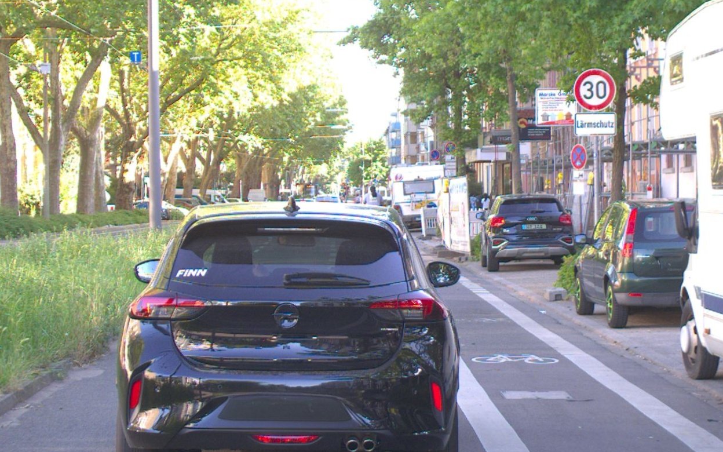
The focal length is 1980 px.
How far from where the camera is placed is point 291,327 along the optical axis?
29.3 feet

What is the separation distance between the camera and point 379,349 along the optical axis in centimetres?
901

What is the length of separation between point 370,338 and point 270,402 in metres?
0.54

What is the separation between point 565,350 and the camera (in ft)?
66.0

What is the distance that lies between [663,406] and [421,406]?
6.55 m

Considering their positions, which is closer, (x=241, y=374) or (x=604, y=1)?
(x=241, y=374)

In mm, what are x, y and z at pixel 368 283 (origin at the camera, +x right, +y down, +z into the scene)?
(35, 265, 9266)

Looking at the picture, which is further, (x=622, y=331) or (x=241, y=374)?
(x=622, y=331)

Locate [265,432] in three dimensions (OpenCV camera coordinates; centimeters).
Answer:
(-44, 93, 896)

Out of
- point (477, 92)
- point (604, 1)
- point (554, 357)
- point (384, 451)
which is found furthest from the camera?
point (477, 92)

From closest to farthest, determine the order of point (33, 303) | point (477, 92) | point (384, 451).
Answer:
point (384, 451)
point (33, 303)
point (477, 92)

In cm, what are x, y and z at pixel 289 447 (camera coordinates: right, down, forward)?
(-32, 98, 891)

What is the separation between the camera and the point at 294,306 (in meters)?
9.14

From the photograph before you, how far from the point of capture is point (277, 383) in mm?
9022

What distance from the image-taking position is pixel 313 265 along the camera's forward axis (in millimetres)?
9389

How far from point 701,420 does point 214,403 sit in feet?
20.2

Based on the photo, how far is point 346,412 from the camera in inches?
353

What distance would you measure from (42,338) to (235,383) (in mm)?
7118

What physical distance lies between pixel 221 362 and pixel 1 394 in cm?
479

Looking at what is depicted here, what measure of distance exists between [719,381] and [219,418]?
7.93 meters

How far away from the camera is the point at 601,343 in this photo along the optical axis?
2145 cm

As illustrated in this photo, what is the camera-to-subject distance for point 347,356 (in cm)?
906

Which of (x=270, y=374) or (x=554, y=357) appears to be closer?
(x=270, y=374)
